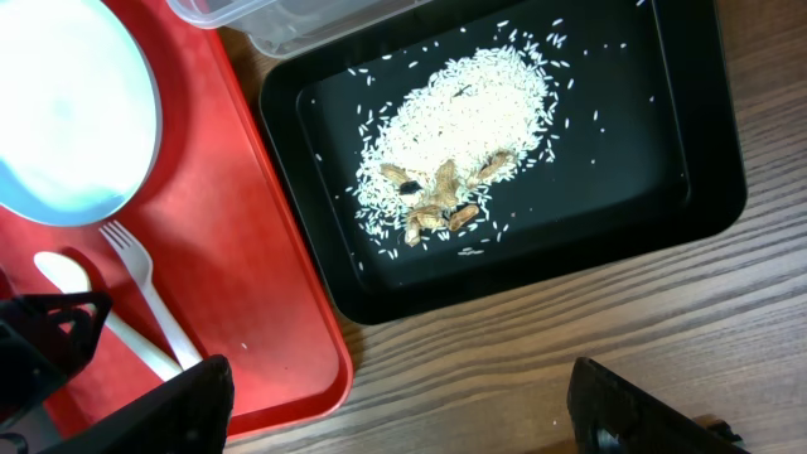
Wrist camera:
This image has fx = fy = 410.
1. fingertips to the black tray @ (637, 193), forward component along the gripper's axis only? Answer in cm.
19.8 centimetres
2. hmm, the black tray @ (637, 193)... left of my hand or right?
Right
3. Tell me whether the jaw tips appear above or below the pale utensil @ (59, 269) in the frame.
Below
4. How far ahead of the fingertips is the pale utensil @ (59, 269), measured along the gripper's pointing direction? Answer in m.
0.231 metres
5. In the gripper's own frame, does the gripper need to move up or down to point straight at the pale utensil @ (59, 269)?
Down
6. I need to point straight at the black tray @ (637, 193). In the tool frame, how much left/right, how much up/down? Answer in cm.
16.5 centimetres right, 2.6 centimetres down
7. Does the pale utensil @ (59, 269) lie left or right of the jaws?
Left
